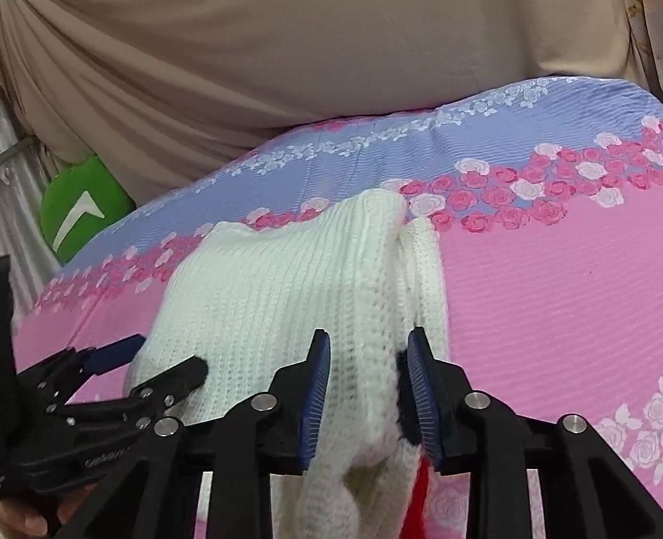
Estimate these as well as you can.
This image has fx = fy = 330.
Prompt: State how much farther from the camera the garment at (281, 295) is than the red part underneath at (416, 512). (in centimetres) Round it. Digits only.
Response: 6

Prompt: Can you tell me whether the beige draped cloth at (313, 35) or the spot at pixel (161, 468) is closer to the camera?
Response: spot at pixel (161, 468)

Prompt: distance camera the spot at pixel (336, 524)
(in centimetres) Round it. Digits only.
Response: 9

